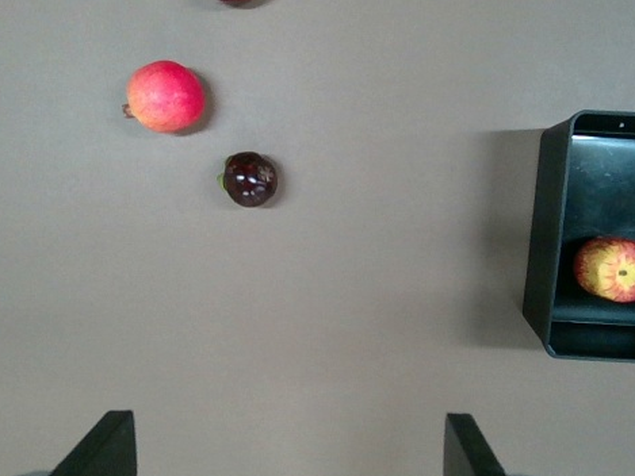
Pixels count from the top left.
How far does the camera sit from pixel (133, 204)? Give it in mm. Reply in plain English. Roughly 627 mm from the viewpoint.
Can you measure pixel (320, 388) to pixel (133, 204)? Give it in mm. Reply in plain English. I'd say 317 mm.
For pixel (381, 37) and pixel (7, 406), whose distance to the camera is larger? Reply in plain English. Probably pixel (7, 406).
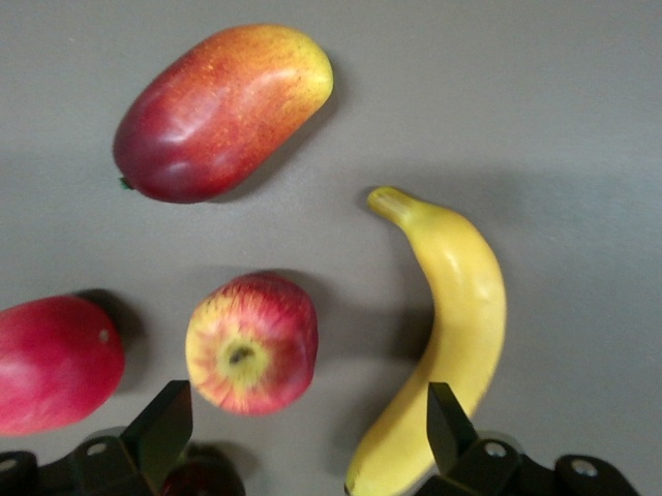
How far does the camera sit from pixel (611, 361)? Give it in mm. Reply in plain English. Roughly 245 mm from the viewpoint.
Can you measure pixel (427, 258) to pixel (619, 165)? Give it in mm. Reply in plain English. I'd say 125 mm.
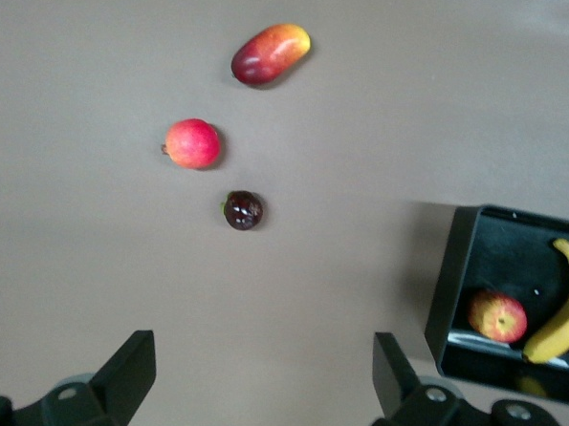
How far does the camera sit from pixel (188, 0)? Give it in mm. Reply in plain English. Roughly 581 mm from the viewpoint.
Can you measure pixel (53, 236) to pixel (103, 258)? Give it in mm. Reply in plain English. I'd say 98 mm.
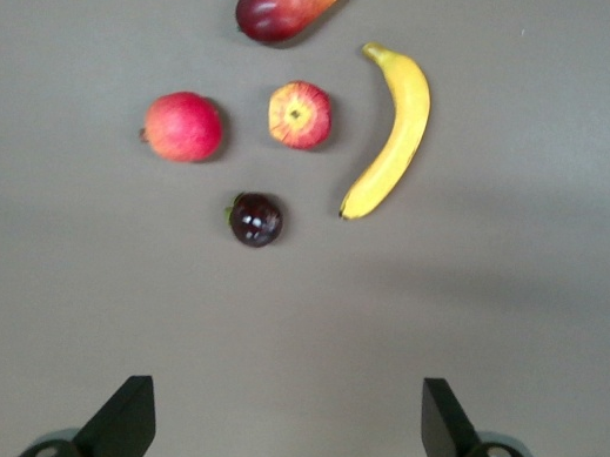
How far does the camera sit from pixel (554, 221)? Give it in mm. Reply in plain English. Roughly 511 mm from the viewpoint.
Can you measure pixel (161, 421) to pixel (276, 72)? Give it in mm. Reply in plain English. I'd say 471 mm.
